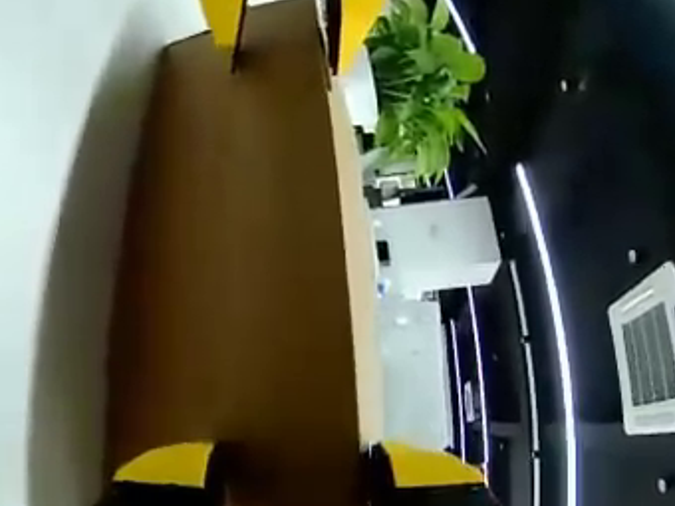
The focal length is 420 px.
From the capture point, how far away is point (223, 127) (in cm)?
16.4

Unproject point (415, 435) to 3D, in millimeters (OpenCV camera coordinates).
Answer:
(236, 517, 1106)

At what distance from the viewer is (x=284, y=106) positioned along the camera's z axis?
0.527 feet

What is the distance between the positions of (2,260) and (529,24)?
429.0 cm

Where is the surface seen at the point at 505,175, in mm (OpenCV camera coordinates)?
(1963, -886, 4541)

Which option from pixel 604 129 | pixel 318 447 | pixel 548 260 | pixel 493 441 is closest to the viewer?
pixel 318 447

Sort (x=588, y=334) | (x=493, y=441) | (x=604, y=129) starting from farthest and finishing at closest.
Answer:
1. (x=493, y=441)
2. (x=588, y=334)
3. (x=604, y=129)

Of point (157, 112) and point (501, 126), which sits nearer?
point (157, 112)

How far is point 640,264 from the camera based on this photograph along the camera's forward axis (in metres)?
2.444

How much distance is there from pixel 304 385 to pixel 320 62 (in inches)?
5.14

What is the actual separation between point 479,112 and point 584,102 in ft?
6.667

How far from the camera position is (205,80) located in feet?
0.591

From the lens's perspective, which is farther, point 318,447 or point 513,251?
point 513,251

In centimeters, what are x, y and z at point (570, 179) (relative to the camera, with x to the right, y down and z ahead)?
(209.2, -64.3, 327.8)

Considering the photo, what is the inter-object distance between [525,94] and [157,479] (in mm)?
4451

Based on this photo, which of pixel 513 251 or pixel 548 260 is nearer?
pixel 548 260

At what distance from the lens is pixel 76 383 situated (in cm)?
12.3

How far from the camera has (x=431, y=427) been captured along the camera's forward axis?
112.3 centimetres

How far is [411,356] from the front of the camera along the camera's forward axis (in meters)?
1.197

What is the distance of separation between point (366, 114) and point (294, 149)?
0.628 meters

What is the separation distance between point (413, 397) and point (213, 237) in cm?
112.5

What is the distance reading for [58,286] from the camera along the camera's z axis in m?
0.122

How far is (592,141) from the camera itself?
2830 mm
